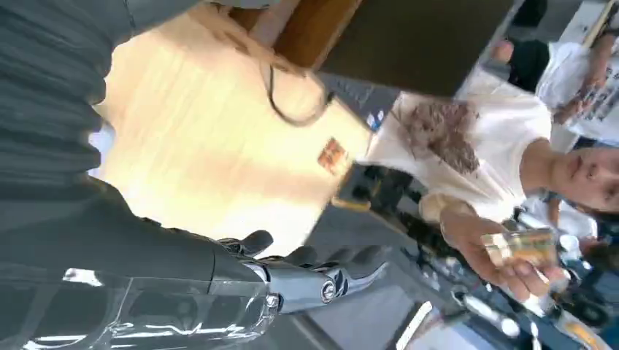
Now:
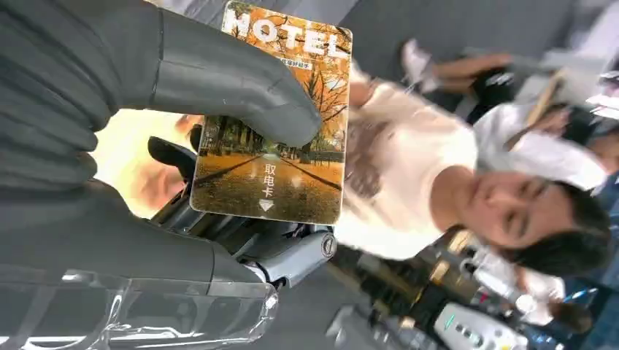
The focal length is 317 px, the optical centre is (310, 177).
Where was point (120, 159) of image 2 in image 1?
[282, 206]
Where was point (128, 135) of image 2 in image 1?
[287, 188]
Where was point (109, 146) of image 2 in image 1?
[276, 200]
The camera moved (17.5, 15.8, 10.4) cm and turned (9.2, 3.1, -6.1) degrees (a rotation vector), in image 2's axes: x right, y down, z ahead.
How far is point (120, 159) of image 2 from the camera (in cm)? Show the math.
In image 1: (282, 206)
Lens distortion: small
Without the rotation = (282, 206) rotated by (-9.2, -3.1, 6.1) degrees = (258, 255)
Shift in x = 258 − 120 = 138 px
Pixels from centre = 258 − 310 = -52 px
Depth = (focal length × move right − pixels from centre × move ahead) ÷ shift = (317 × 17.5 − (-52) × 10.4) ÷ 138 = (5547.5 − (-540.8)) ÷ 138 = 6088.3 ÷ 138 = 44.1 cm
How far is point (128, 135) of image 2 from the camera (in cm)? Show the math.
In image 1: (287, 188)
Lens distortion: small
Without the rotation = (287, 188) rotated by (-9.2, -3.1, 6.1) degrees = (265, 236)
Shift in x = 265 − 128 = 137 px
Pixels from centre = 265 − 310 = -45 px
Depth = (focal length × move right − pixels from centre × move ahead) ÷ shift = (317 × 17.5 − (-45) × 10.4) ÷ 137 = (5547.5 − (-468)) ÷ 137 = 6015.5 ÷ 137 = 43.9 cm
